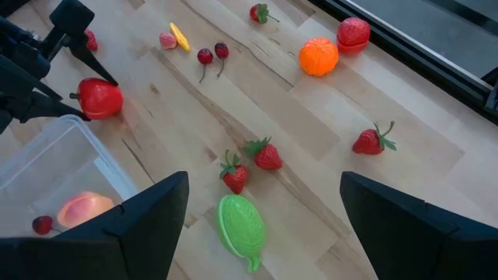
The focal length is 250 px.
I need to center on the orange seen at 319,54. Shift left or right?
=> right
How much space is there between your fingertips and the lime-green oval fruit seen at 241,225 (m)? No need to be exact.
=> roughly 0.17 m
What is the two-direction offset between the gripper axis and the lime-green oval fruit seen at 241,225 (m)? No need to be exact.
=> left 0.02 m; down 0.12 m
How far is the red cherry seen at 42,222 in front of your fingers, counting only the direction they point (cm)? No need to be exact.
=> roughly 17 cm
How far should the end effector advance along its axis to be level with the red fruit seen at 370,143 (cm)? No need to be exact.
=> roughly 18 cm
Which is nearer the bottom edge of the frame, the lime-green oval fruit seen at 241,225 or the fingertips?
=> the lime-green oval fruit seen at 241,225
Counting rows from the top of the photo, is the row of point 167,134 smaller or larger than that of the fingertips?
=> smaller
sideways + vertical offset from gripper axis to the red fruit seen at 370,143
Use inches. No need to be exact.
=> right 5 in; down 2 in
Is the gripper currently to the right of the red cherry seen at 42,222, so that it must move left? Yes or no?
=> yes
